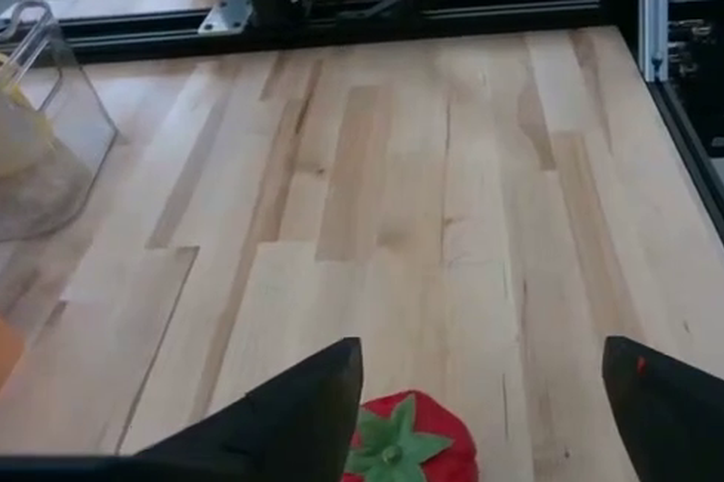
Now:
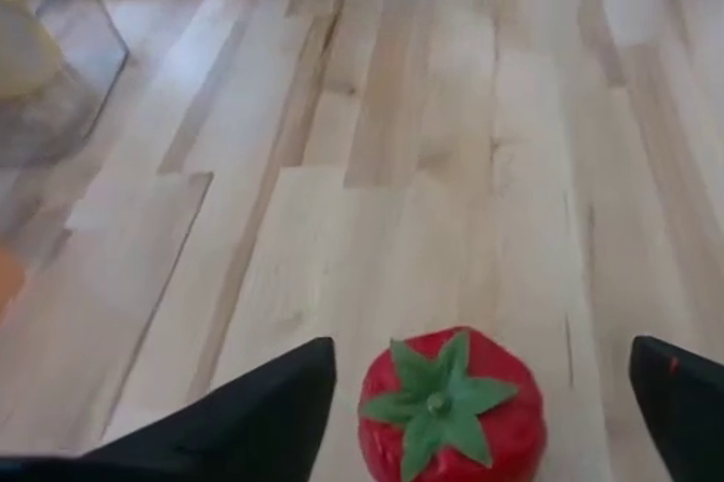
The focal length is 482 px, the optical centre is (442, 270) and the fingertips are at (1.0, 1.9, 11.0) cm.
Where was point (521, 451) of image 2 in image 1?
out of view
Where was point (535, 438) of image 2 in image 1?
[466, 480]
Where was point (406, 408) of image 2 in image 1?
[366, 459]
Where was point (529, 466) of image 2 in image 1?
out of view
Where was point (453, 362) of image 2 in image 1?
[403, 421]
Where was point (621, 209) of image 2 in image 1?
[549, 279]
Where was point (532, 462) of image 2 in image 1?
out of view
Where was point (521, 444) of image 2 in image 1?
out of view
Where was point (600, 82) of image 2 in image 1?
[534, 165]
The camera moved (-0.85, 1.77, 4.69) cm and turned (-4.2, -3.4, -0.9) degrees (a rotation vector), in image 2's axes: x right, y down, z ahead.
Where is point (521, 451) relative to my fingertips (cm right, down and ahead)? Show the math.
In image 1: out of view, so can't triangulate
Estimated depth: about 14.3 cm
Right of the camera = (x - centre x) * depth / focal length = (521 - 442) * 14.3 / 482 = 2.3 cm
Down from the camera = (y - centre y) * depth / focal length = (451 - 270) * 14.3 / 482 = 5.4 cm
From the fingertips = (right, down, depth) - fingertips = (2.3, 5.4, 14.3) - (1.0, 1.9, 11.0) = (1.3, 3.5, 3.3) cm
Would closing now pinch that exact spot? no
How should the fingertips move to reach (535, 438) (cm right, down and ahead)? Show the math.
In image 1: (466, 480)
Lens distortion: small
With the camera's turn undone = (466, 480) rotated by (4.2, 3.4, 0.9) degrees = (491, 441)
Parallax in x = 491 - 535 = -44 px
Pixels from centre = 491 - 442 = 49 px
Depth = (focal length * move right - pixels from centre * move ahead) / parallax = (482 * (-0.85) - 49 * 4.69) / (-44) = (-409.7 - 229.81) / (-44) = -639.51 / (-44) = 14.5 cm
Right of the camera = (x - centre x) * depth / focal length = (535 - 442) * 14.5 / 482 = 2.8 cm
Down from the camera = (y - centre y) * depth / focal length = (438 - 270) * 14.5 / 482 = 5.1 cm
From the fingertips = (right, down, depth) - fingertips = (2.8, 5.1, 14.5) - (1.0, 1.9, 11.0) = (1.8, 3.2, 3.5) cm
Would closing now pinch that exact spot? no
